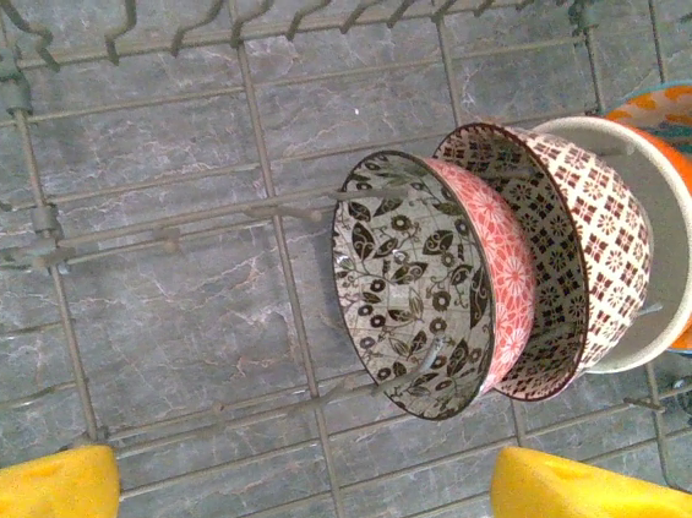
> To aim at the white bowl at (655, 257), where should the TCP go, across and up or down (cm)?
right: 13.5 centimeters, up: 0.4 centimeters
> Tell me the end-effector-frame translation to the brown-patterned bowl at (576, 233). In cm, please.
right: 8.5 centimeters, up: 2.3 centimeters, forward: 7.4 centimeters
> What's the offset between my fingertips and the pink bowl at (505, 263), per axis of my own frame (cm)?
right: 6.8 centimeters, up: 0.9 centimeters, forward: 8.2 centimeters
> Question for the scene: gripper goes 27 centimeters ahead in its facing direction — is the black-floral bowl at (410, 288) still beyond it?
nope
